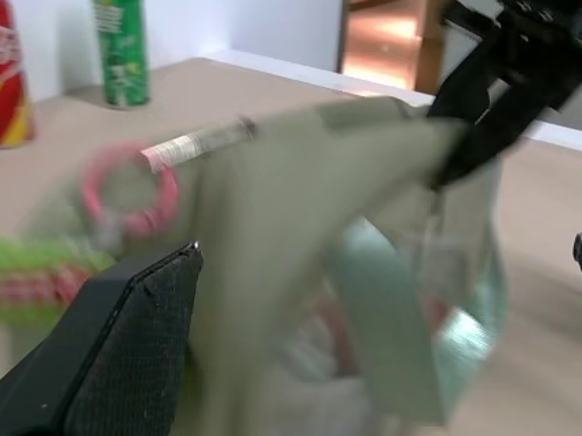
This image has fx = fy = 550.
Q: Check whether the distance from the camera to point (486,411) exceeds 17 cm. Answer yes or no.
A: yes
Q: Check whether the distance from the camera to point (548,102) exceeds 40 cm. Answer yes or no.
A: no
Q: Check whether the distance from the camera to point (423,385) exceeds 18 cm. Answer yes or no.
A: yes
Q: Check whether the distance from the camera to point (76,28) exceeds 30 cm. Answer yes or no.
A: yes
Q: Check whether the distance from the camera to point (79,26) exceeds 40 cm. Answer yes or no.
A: yes
